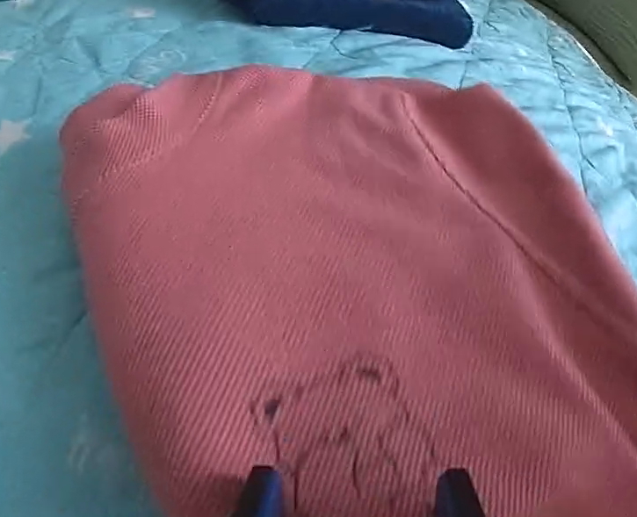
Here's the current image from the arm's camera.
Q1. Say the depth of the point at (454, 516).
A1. 9.1 cm

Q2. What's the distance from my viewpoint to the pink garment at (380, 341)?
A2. 14.7 cm

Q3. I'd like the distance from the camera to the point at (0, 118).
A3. 24.4 cm

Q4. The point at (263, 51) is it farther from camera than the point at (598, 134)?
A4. no

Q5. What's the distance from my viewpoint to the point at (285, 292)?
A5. 15.0 cm

